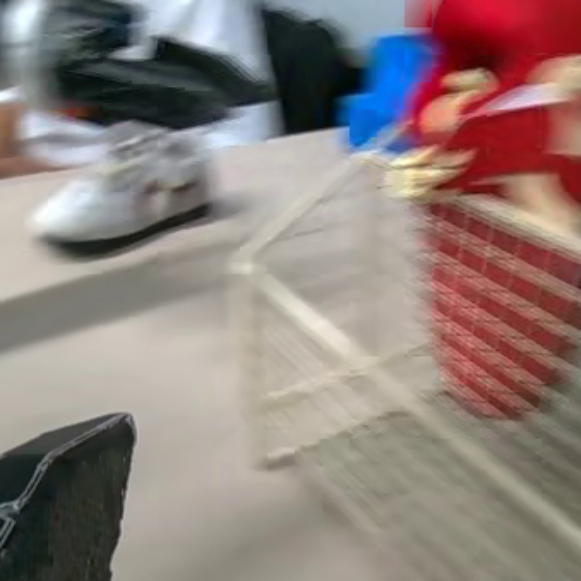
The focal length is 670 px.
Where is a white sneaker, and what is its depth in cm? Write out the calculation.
Pixel: (134, 197)
Endpoints: (32, 219), (203, 154)
Span in the image = √((203 − 32)² + (219 − 154)²) = 183 px
Actual span ≈ 14.1 cm
Depth = focal length × actual span ÷ span in the image = 670 × 14.1 ÷ 183 = 51.6 cm
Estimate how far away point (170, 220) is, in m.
0.558
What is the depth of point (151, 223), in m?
0.512
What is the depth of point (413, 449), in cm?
33.1
